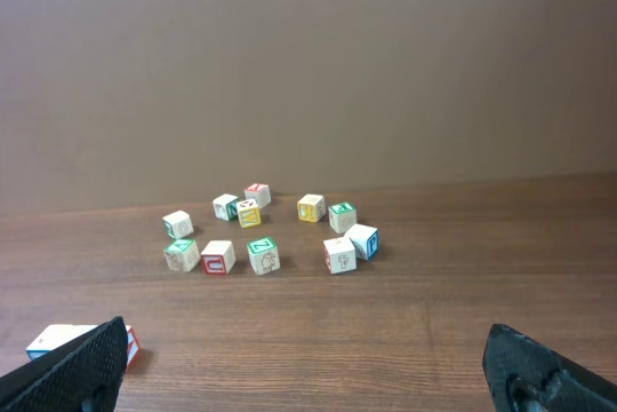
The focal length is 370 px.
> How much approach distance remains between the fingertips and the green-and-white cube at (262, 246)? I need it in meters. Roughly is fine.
about 0.31 m
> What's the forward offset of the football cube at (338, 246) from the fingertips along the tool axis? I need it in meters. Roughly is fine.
about 0.29 m
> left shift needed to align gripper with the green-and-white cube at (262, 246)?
yes
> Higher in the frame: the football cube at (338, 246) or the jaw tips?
the football cube at (338, 246)
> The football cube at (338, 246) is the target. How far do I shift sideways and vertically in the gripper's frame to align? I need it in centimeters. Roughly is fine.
3 cm right, 15 cm down
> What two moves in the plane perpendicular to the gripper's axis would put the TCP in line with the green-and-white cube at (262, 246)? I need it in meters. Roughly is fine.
0.05 m left, 0.16 m down
